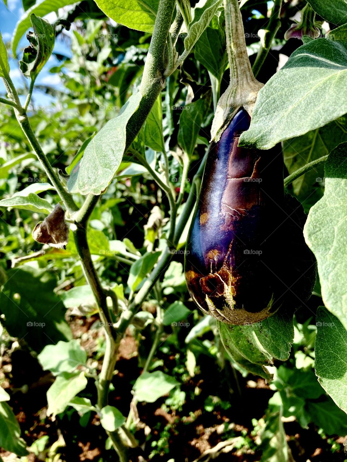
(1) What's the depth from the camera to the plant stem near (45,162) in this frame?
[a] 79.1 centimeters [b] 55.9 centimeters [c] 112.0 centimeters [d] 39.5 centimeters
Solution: [d] 39.5 centimeters
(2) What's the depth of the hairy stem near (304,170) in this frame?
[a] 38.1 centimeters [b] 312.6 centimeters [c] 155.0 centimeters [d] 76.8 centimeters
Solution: [a] 38.1 centimeters
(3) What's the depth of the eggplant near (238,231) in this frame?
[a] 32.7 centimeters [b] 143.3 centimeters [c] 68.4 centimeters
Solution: [a] 32.7 centimeters
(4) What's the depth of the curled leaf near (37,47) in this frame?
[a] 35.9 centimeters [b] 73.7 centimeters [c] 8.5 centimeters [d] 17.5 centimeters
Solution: [a] 35.9 centimeters
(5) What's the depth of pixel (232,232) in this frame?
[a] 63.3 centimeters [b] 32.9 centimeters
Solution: [b] 32.9 centimeters
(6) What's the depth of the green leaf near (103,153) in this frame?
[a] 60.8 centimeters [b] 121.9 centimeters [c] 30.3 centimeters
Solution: [c] 30.3 centimeters
